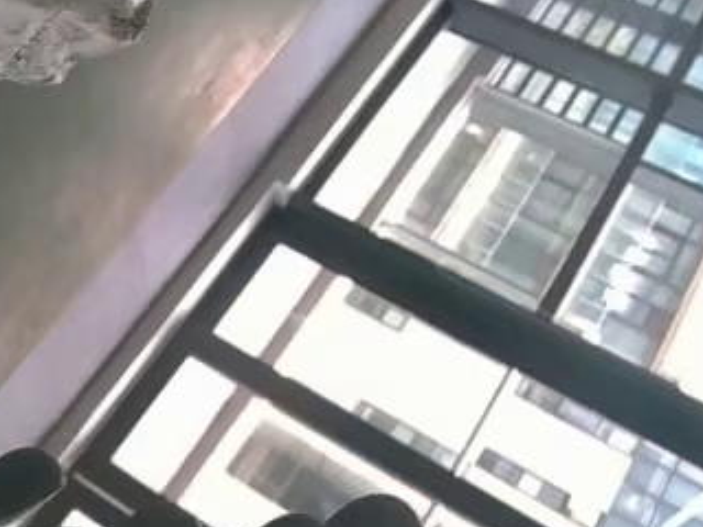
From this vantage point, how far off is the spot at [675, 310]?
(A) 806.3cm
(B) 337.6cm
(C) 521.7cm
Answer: B
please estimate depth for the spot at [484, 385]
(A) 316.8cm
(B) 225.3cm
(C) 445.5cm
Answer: A
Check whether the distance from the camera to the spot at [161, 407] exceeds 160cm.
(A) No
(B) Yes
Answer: B
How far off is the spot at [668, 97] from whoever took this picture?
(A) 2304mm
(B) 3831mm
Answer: B
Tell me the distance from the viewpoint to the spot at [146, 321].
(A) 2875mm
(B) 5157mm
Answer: A
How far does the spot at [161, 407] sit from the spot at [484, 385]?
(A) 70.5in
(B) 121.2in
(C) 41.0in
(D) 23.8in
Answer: C
